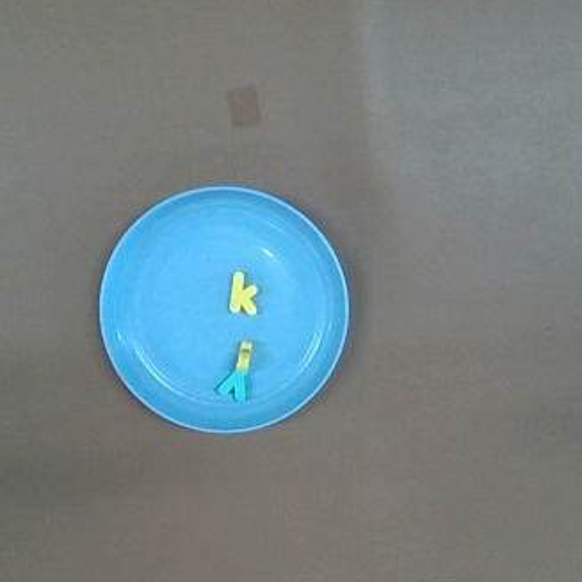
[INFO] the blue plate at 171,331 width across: 19.7 cm
